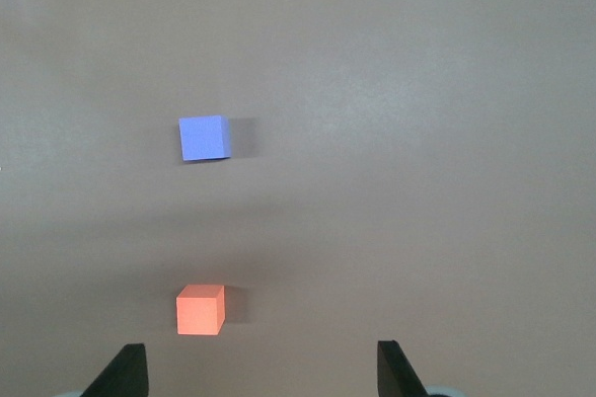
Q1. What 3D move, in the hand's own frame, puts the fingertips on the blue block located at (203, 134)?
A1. 105 mm left, 115 mm up, 404 mm forward

